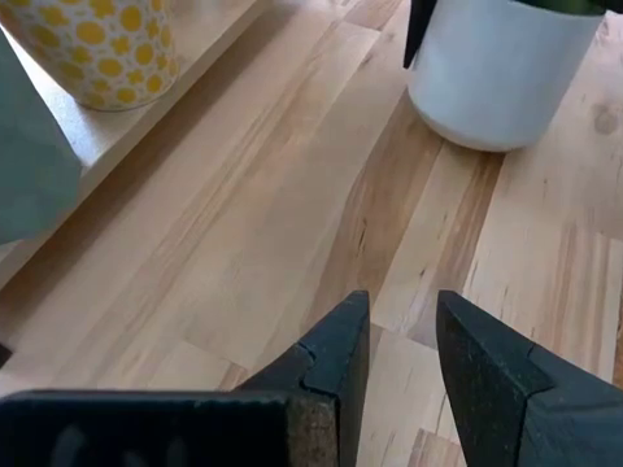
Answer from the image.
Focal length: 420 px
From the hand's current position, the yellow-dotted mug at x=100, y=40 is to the left.
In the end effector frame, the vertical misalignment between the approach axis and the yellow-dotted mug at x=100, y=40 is 76 millimeters up.
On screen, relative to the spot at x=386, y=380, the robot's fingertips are higher.
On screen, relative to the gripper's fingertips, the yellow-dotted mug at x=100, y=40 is higher.
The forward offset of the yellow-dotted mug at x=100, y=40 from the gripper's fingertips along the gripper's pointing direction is 121 millimeters.
